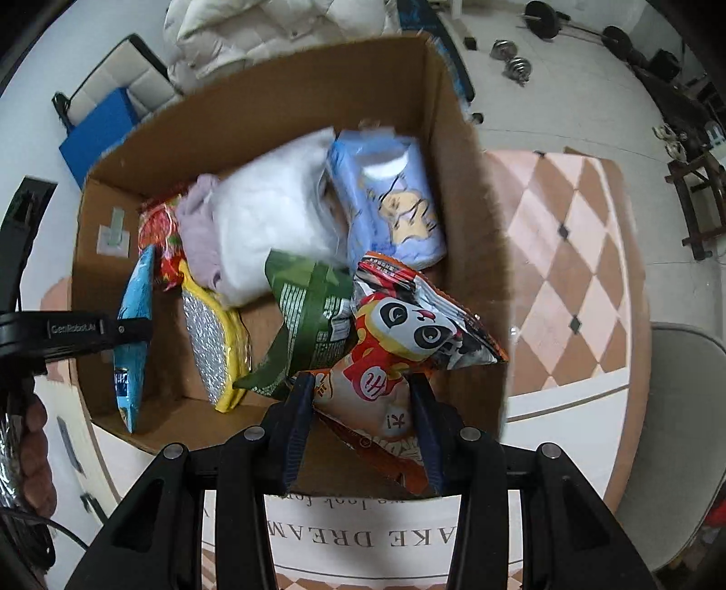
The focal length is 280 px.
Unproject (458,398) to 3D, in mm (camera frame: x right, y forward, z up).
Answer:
(62, 165, -57)

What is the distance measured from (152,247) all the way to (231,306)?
9.6 centimetres

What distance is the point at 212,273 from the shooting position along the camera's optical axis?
198 mm

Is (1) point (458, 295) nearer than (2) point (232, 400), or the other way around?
(1) point (458, 295)

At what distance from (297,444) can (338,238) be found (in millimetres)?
133

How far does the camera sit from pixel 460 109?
10.4 centimetres

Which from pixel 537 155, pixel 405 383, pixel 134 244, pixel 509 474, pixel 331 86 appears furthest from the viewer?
pixel 134 244

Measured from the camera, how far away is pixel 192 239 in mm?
199

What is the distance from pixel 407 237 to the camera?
0.178 meters

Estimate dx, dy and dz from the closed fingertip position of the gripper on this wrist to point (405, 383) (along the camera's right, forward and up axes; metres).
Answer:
(0.016, -0.027, 0.008)

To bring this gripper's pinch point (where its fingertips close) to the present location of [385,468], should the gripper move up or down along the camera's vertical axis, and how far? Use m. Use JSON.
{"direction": "down", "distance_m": 0.027}

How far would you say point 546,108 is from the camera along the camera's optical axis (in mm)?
805

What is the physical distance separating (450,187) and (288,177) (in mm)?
104

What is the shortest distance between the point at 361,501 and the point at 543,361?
0.213 m

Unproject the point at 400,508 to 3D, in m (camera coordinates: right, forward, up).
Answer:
(0.039, 0.221, -0.194)

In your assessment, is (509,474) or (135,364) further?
(135,364)

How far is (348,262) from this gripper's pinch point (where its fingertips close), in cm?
8.4

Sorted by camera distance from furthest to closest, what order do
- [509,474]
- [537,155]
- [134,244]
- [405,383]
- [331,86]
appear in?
[134,244] > [537,155] > [331,86] > [405,383] > [509,474]

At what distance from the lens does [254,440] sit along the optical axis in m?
0.070

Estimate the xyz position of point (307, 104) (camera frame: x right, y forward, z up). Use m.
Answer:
(-0.039, 0.165, 0.152)

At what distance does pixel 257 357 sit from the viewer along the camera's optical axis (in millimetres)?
233

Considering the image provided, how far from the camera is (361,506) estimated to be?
8.93 inches

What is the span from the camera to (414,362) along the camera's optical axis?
0.100m

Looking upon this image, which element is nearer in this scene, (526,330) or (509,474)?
(509,474)

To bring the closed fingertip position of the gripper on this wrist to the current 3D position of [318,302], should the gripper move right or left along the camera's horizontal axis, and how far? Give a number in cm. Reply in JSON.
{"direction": "left", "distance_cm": 2.5}

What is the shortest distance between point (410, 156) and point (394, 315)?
134 mm

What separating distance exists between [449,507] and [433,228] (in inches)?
9.94
